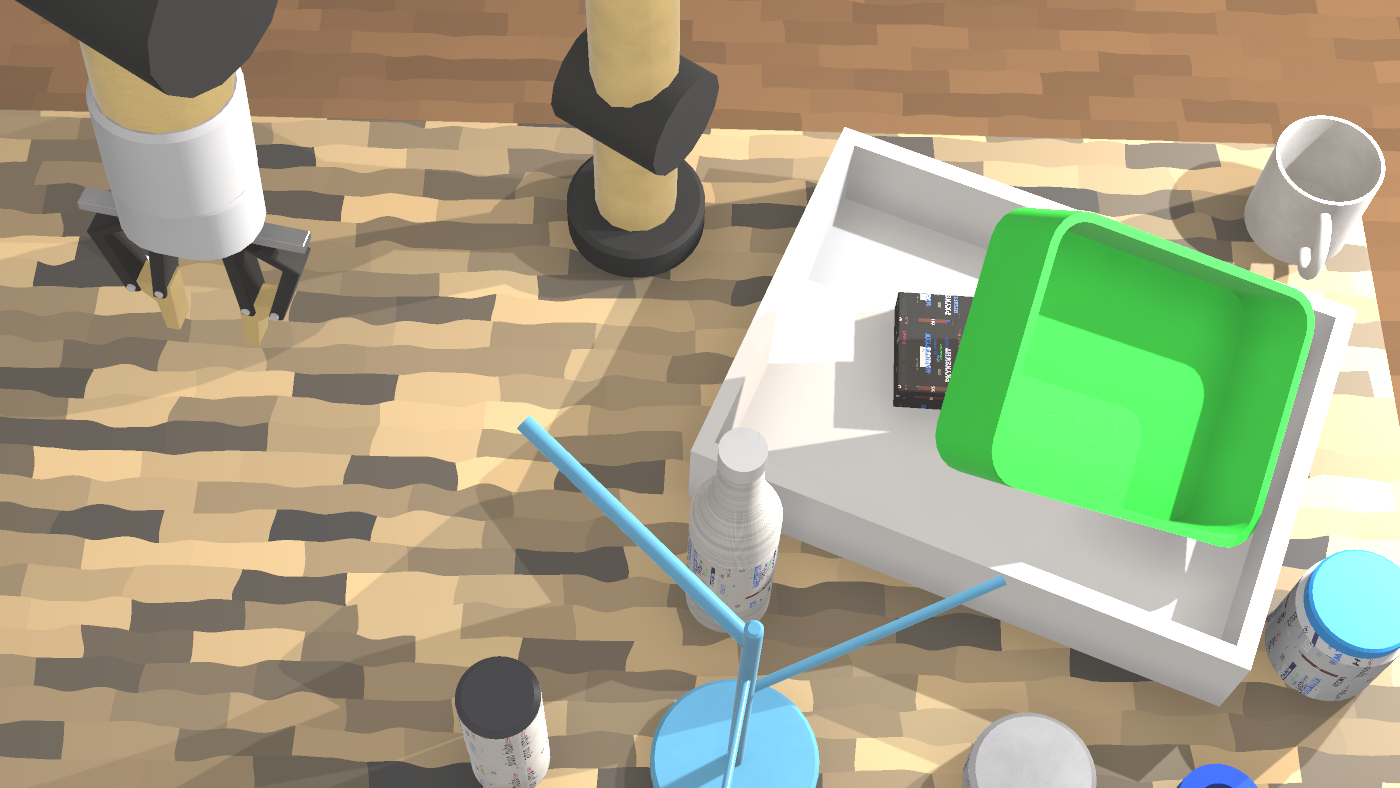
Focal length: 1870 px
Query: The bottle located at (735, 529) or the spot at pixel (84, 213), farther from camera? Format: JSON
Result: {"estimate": "spot at pixel (84, 213)"}
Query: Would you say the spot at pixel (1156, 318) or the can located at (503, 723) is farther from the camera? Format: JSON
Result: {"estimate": "spot at pixel (1156, 318)"}
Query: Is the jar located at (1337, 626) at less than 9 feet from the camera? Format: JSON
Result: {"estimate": true}
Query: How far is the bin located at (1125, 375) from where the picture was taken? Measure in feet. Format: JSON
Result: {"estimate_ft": 4.3}
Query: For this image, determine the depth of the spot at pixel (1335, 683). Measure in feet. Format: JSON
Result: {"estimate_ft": 4.1}
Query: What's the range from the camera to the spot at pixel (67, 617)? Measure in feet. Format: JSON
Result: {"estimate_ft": 4.3}
